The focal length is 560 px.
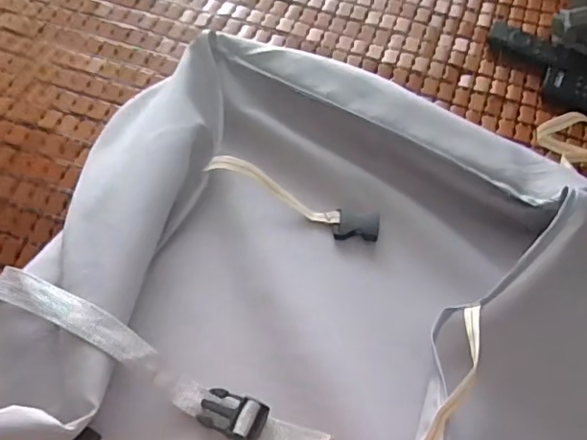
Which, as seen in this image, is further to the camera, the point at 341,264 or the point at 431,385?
the point at 341,264

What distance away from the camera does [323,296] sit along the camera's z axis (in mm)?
472

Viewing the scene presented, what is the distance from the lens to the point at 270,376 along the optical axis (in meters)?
0.424

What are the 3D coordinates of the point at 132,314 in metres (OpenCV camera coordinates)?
(-0.120, 0.073, 0.424)

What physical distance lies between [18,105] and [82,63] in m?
0.084

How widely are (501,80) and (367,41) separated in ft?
0.542

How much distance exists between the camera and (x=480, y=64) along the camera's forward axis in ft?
2.201

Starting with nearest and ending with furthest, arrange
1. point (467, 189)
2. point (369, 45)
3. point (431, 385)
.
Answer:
point (431, 385), point (467, 189), point (369, 45)

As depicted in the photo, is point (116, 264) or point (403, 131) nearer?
point (116, 264)

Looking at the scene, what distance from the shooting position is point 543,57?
2.149 ft

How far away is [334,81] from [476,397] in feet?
1.081

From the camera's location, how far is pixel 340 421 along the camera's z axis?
401mm

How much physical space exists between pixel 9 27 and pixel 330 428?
580 millimetres

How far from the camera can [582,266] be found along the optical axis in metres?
0.457

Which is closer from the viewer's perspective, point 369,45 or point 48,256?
point 48,256

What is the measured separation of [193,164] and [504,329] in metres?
0.306

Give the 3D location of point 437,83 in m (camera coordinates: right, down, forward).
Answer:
(0.168, -0.156, 0.648)

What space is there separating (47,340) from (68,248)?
0.073 meters

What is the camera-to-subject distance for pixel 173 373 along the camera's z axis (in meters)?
0.407

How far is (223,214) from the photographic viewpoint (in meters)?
0.505

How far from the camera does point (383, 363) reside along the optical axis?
1.429 ft

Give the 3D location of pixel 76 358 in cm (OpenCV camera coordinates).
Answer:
(-14.4, 9.4, 37.7)

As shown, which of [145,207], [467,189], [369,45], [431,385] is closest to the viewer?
[431,385]
